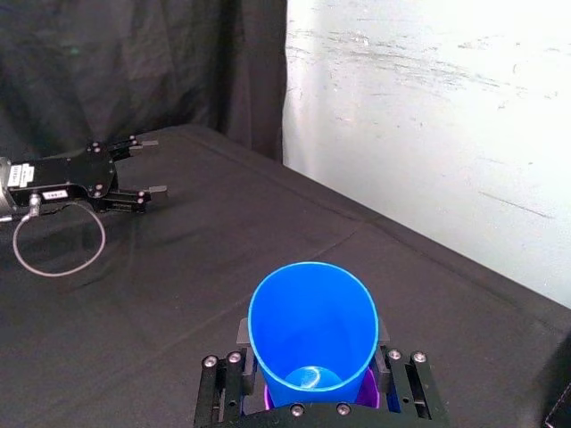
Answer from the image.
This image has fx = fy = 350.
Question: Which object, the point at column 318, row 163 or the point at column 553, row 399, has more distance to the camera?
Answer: Farther: the point at column 318, row 163

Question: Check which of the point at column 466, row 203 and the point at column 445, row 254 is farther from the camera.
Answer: The point at column 466, row 203, it's more distant.

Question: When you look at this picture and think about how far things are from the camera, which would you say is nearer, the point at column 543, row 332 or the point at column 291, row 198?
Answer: Looks like the point at column 543, row 332.

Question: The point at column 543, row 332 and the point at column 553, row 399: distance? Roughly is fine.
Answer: Close to 7 cm.

